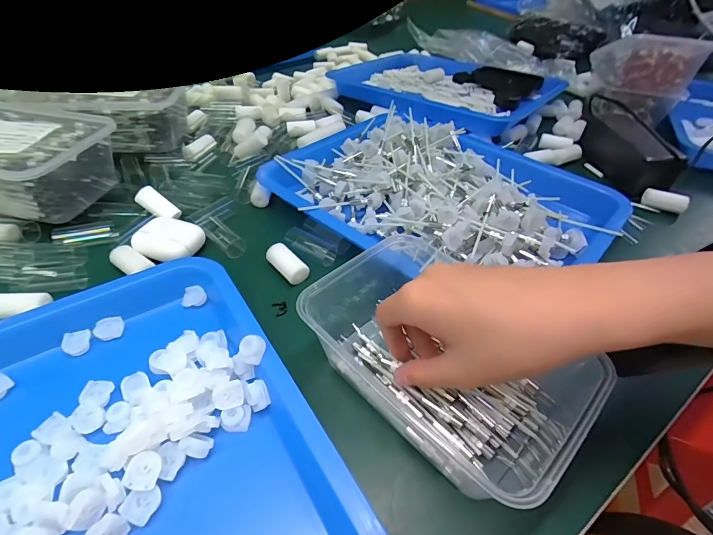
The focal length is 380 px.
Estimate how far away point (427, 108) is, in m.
0.622
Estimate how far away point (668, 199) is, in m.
0.425
